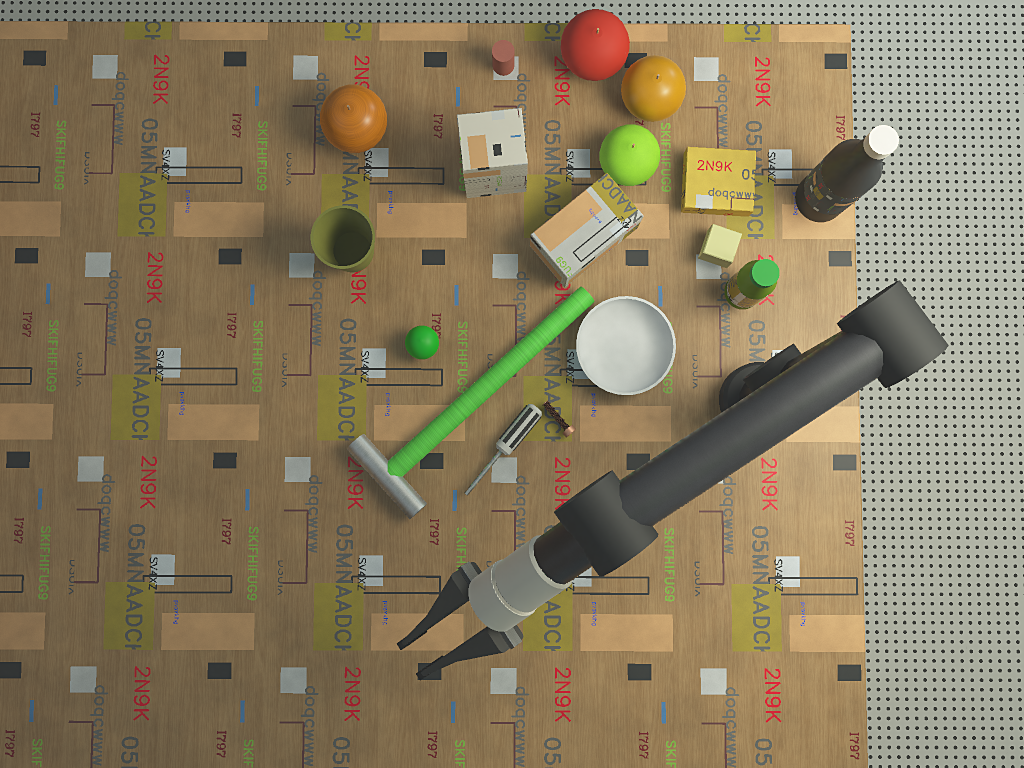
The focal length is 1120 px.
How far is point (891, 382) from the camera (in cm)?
97.1
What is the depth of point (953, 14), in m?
2.038
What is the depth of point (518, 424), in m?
1.304
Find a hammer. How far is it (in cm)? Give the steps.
Pixel: (461, 408)
Edges: (378, 483), (588, 293)
Apparent span = √((588 - 378)² + (483 - 293)²) = 283 px
Actual span ≈ 32.9 cm
Depth = focal length · actual span / apparent span = 1120 · 32.9 / 283 = 130.2 cm
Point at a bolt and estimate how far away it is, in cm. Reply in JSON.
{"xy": [559, 419], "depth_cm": 131.6}
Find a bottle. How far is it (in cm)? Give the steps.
Pixel: (845, 175)
Edges: (829, 152), (867, 191)
Apparent span = √((867 - 829)² + (191 - 152)²) = 54 px
Actual span ≈ 5.9 cm
Depth = focal length · actual span / apparent span = 1120 · 5.9 / 54 = 122.4 cm
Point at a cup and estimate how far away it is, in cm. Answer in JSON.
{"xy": [344, 238], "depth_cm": 134.1}
